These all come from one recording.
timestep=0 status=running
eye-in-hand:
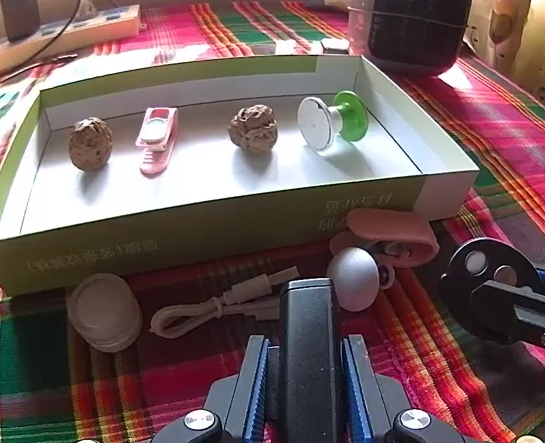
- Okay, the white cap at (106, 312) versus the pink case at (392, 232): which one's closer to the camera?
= white cap
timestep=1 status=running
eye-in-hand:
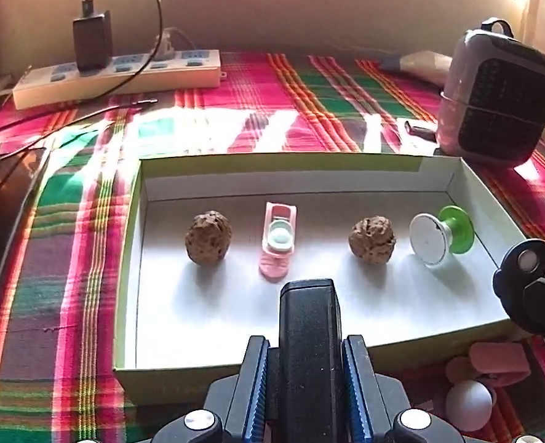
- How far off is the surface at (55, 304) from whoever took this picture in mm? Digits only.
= 187
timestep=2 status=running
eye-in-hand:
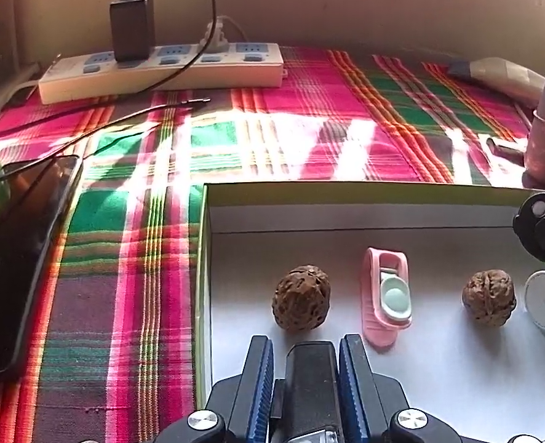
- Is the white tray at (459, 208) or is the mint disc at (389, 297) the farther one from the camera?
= white tray
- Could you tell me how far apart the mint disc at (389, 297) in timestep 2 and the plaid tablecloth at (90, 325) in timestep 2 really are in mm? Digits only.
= 140
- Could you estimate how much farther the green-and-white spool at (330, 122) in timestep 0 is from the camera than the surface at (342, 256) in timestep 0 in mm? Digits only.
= 57
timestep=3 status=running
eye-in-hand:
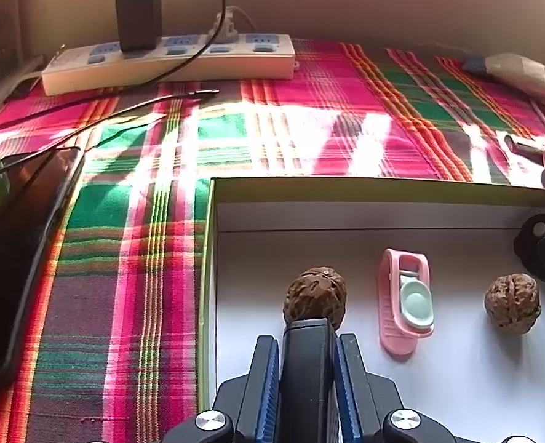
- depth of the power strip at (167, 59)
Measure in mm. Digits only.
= 319
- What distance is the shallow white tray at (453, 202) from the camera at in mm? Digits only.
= 190
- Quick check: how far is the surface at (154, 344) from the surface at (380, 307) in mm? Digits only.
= 101
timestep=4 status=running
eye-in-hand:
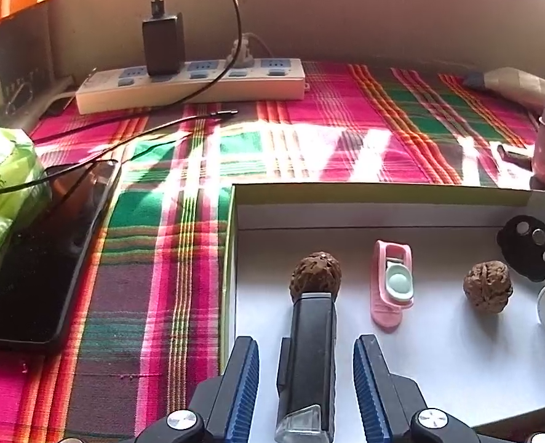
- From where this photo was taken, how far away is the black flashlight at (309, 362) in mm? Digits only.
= 141
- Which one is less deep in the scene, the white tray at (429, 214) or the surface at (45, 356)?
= surface at (45, 356)
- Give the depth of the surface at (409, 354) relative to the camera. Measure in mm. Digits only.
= 169
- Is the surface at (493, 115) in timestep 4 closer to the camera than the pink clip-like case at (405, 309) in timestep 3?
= No.
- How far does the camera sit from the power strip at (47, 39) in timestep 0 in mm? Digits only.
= 346
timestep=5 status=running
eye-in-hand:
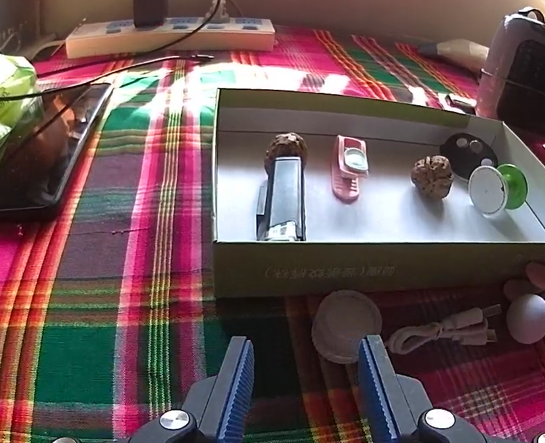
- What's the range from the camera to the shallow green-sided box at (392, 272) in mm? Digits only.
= 165
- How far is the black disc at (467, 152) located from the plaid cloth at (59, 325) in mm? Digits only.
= 284
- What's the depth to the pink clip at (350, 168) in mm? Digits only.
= 213
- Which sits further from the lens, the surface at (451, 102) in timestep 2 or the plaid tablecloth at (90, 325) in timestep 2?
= surface at (451, 102) in timestep 2
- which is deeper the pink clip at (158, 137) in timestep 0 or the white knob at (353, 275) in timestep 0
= pink clip
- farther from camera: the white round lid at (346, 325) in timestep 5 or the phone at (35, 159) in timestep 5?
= phone
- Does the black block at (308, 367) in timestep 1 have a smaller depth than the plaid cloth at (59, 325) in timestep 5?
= Yes.
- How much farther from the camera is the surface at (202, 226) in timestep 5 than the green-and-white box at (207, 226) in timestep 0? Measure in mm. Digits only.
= 48
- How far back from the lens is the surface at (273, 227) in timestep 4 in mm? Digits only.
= 234
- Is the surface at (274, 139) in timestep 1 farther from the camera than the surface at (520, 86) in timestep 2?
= No.
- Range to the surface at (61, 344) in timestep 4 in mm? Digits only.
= 170
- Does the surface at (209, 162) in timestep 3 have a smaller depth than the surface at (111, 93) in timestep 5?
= Yes.
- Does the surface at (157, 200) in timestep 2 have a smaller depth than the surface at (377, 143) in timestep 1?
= Yes.
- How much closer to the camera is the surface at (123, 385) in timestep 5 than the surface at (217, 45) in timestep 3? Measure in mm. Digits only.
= 209
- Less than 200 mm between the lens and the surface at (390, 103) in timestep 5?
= No.
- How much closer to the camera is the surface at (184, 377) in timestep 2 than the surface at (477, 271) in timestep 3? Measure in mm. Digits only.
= 34
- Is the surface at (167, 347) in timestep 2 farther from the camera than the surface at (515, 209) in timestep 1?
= No.
